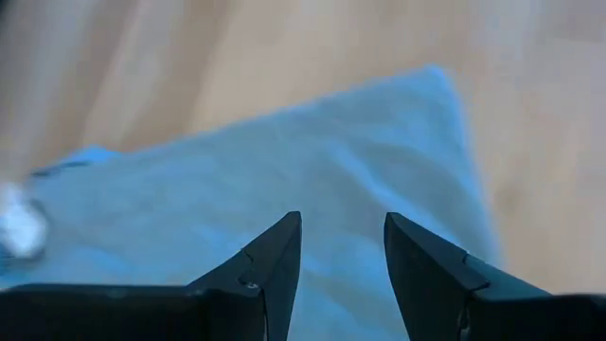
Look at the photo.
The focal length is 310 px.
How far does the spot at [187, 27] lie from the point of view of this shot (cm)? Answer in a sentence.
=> The z-distance from the camera to the spot at [187, 27] is 26.7 centimeters.
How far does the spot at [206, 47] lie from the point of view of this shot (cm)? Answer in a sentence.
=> The z-distance from the camera to the spot at [206, 47] is 26.0 centimeters.
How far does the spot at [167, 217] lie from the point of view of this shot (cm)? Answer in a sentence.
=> The z-distance from the camera to the spot at [167, 217] is 22.8 centimeters.
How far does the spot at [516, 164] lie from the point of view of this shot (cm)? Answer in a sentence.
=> The z-distance from the camera to the spot at [516, 164] is 20.4 centimeters.
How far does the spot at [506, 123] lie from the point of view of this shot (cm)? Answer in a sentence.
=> The z-distance from the camera to the spot at [506, 123] is 21.0 centimeters.
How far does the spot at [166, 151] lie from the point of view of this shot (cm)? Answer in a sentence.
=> The z-distance from the camera to the spot at [166, 151] is 23.7 centimeters.
